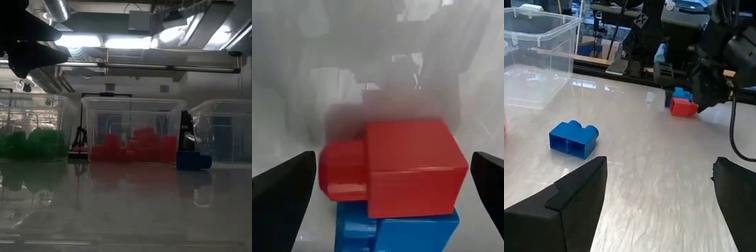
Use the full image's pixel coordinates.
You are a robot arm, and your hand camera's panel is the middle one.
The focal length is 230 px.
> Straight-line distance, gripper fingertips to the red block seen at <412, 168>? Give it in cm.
About 2.0 cm.
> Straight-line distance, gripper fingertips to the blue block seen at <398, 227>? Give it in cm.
About 3.2 cm.
